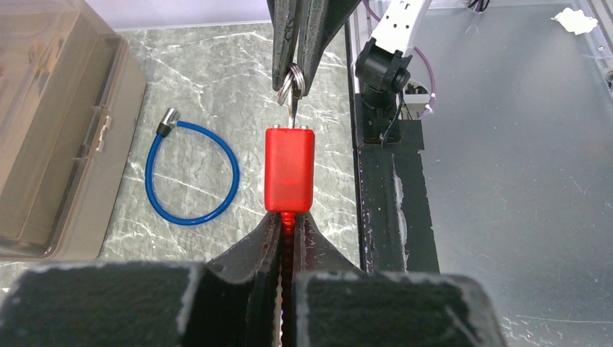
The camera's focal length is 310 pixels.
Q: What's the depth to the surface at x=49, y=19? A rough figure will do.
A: 502 mm.
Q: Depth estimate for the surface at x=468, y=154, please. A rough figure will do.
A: 579 mm.
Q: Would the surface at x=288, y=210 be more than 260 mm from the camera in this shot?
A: Nope.
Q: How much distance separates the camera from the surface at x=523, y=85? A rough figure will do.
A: 629 mm.
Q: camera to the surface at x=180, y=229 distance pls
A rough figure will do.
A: 562 mm.
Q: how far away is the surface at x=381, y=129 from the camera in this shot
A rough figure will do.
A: 595 mm.
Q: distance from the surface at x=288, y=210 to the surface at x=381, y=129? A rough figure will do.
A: 514 mm.
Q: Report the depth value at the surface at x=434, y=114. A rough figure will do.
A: 615 mm.
